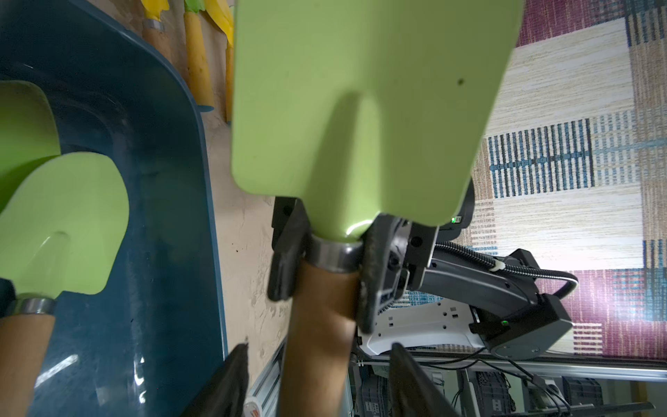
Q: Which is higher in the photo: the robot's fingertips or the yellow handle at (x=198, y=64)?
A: The yellow handle at (x=198, y=64) is higher in the photo.
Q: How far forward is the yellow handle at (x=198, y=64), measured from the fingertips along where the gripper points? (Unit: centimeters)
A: Roughly 25.3 centimeters.
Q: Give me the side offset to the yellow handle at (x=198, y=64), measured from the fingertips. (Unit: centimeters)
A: My estimate is 14.8 centimeters left.
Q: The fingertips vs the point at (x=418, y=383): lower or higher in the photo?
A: The fingertips are higher in the photo.
